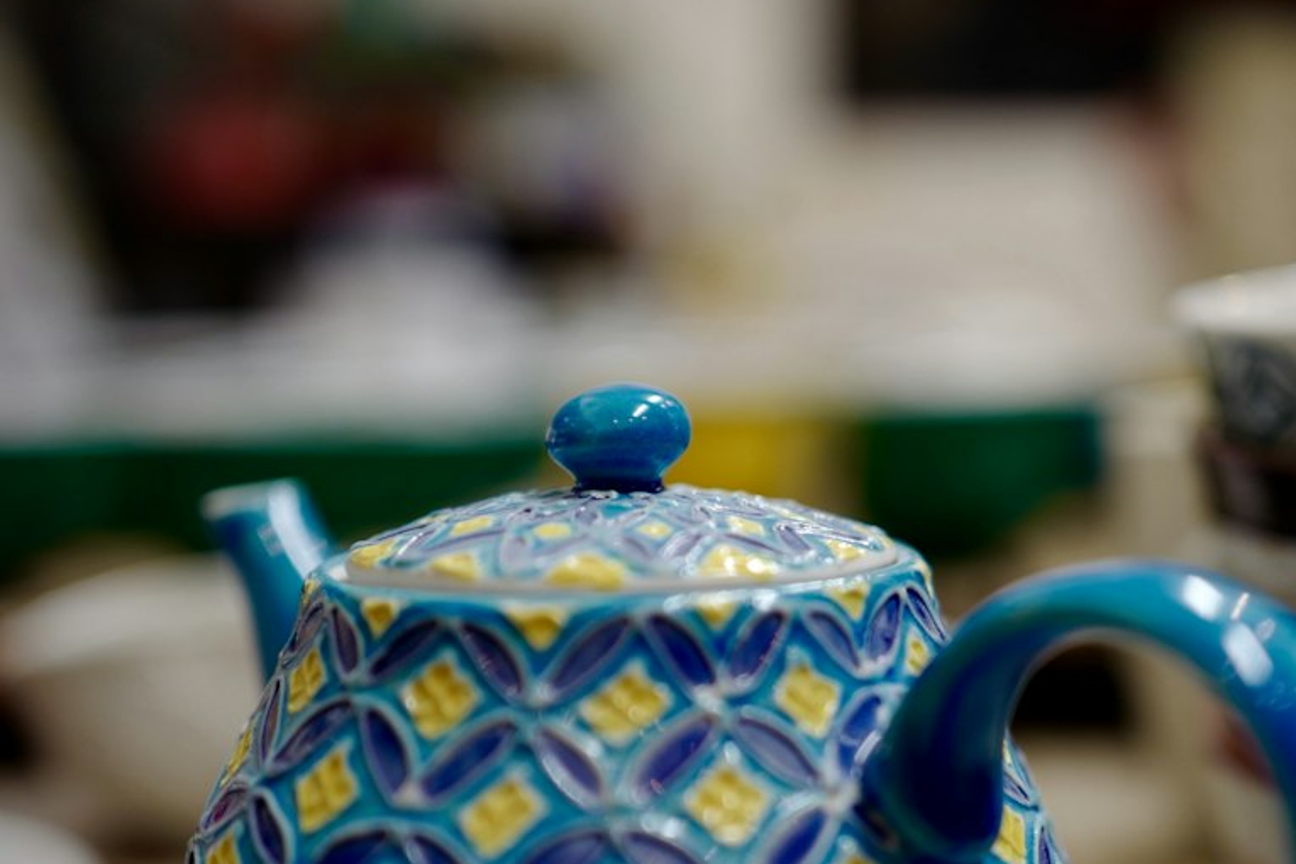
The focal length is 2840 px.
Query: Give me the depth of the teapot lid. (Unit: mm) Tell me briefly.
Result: The z-distance from the camera to the teapot lid is 399 mm.
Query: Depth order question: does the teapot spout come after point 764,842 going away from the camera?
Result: yes
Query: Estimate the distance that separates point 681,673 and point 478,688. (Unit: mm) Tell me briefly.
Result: In the real scene, point 681,673 and point 478,688 are separated by 28 mm, point to point.
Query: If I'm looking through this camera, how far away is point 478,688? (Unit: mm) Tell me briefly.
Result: Measured from the camera, point 478,688 is 384 mm away.
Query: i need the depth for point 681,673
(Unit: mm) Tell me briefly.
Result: Along the camera's viewing axis, point 681,673 is 384 mm out.
